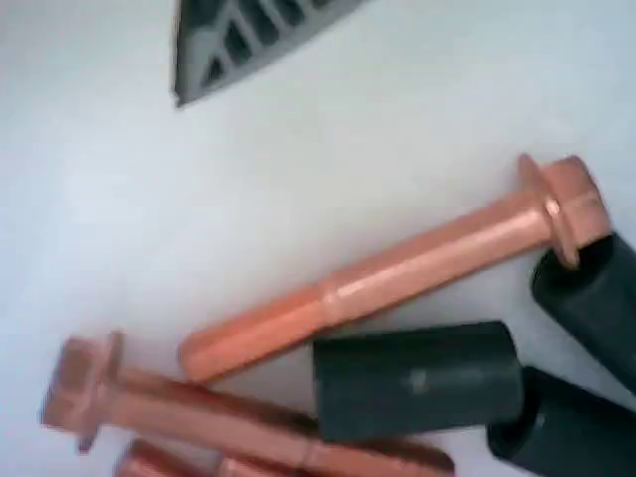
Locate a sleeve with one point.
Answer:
(417, 379)

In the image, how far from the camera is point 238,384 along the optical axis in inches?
5.93

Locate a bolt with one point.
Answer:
(397, 273)

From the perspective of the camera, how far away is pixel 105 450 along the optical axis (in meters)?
0.14

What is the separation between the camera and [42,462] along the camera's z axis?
14.0cm

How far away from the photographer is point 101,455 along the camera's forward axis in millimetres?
142
